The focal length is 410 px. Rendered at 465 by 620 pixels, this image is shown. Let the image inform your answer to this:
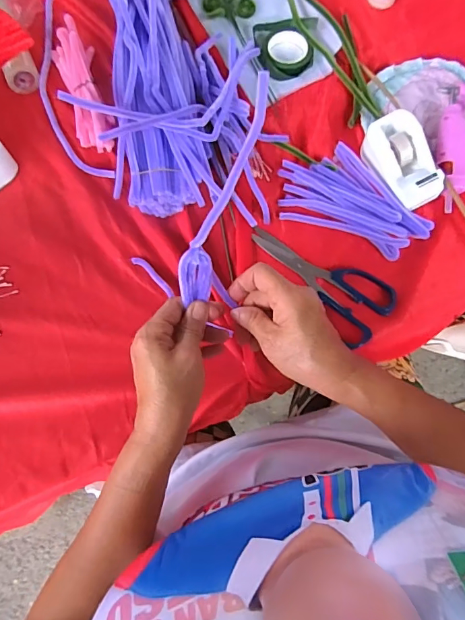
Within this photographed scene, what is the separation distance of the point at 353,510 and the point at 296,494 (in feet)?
0.13

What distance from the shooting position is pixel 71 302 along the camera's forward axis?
445 mm

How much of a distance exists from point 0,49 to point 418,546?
559 mm

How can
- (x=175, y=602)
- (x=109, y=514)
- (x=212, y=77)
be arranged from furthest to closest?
(x=212, y=77) → (x=109, y=514) → (x=175, y=602)

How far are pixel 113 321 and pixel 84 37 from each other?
0.37 m

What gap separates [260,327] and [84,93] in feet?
1.18

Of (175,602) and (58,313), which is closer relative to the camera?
(175,602)

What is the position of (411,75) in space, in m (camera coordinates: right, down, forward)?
(0.225, -0.295, 0.550)

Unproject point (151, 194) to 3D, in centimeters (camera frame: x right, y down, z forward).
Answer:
(-8.9, -12.5, 45.0)

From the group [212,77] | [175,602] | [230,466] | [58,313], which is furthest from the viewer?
[212,77]

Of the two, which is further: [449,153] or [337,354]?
[449,153]

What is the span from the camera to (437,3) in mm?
580

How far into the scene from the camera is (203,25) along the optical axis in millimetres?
539

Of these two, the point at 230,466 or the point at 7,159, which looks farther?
the point at 7,159

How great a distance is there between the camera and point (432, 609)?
0.537ft

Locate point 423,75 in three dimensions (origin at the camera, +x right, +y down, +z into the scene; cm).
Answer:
(23.9, -29.5, 55.0)

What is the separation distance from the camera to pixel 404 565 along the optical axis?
7.04 inches

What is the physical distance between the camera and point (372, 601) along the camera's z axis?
170mm

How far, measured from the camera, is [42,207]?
467 millimetres

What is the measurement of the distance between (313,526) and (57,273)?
1.238 feet

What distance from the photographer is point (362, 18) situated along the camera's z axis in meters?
0.57

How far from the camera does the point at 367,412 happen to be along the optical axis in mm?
320

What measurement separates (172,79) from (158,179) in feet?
0.37
